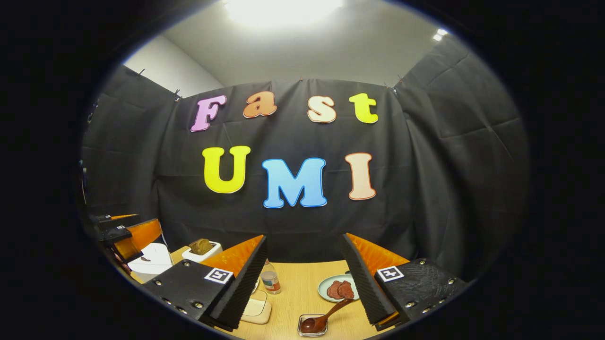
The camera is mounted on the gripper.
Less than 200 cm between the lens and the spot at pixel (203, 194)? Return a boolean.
true
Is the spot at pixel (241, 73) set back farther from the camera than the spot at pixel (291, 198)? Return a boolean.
true
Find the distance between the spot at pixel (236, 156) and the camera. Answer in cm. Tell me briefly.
I'd estimate 83.6 cm.
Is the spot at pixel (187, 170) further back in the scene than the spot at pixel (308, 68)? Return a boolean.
false
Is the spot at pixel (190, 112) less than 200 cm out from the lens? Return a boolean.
true
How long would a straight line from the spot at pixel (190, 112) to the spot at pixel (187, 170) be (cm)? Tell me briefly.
They're about 48.7 cm apart.
